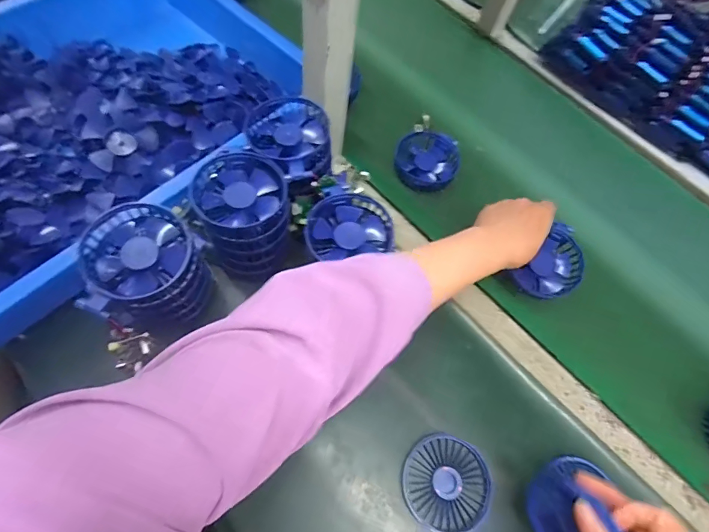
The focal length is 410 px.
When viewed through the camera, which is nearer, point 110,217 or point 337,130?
point 110,217

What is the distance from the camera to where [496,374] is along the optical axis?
1.491ft

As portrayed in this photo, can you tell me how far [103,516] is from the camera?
14.3cm

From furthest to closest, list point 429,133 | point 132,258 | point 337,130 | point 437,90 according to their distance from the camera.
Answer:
point 437,90, point 429,133, point 337,130, point 132,258

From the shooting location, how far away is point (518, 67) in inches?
27.76

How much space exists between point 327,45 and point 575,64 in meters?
0.493

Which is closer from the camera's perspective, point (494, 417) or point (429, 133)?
point (494, 417)

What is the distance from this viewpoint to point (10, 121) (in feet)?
1.688

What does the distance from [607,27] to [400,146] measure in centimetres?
43.1

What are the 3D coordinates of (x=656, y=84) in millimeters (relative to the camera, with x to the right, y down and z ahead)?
(470, -283, 636)

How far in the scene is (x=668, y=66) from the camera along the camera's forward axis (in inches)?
25.04

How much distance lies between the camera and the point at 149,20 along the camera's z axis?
61.8cm

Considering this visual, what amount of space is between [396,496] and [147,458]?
1.025 feet

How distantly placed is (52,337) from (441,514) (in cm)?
45.9

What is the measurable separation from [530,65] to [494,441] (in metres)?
0.613

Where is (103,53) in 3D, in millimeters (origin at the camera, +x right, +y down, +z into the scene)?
(-348, -294, 565)

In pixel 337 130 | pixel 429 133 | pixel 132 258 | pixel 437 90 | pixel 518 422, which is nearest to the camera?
pixel 132 258

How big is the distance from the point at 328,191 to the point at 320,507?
317mm

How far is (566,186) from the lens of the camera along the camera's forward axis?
67.6 centimetres

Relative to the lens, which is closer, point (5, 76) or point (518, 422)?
point (518, 422)

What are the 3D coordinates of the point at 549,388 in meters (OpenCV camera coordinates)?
(0.219, 0.137, 0.458)

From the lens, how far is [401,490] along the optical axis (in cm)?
40.6

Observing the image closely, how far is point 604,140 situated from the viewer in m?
0.659
